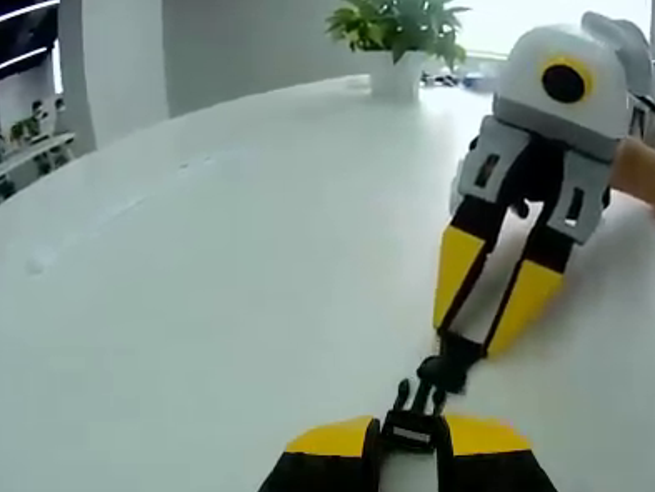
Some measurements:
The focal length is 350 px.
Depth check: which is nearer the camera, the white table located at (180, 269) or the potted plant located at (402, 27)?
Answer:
The white table is closer to the camera.
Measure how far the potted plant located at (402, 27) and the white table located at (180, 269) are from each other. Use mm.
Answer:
I get 814 mm.
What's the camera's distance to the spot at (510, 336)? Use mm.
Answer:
144 mm.
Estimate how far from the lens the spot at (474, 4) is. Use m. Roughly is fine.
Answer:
It's 1.72 m away.
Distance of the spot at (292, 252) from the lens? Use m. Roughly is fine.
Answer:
It's 0.24 m away.
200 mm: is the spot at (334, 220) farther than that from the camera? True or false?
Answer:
true
